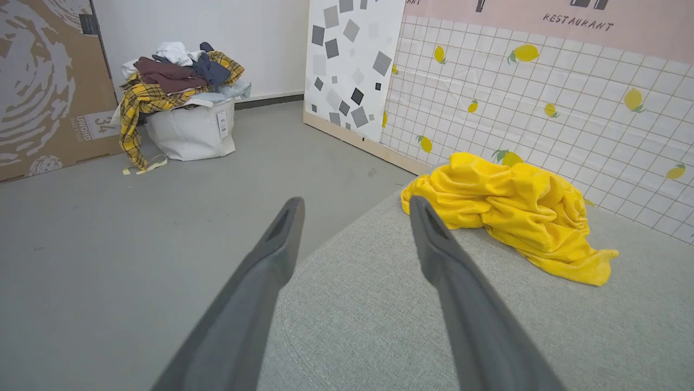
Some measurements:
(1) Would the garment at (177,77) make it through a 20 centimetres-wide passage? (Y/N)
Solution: Y
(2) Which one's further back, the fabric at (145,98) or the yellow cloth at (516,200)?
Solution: the fabric
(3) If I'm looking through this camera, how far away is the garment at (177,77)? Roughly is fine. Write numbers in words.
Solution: ninety-two centimetres
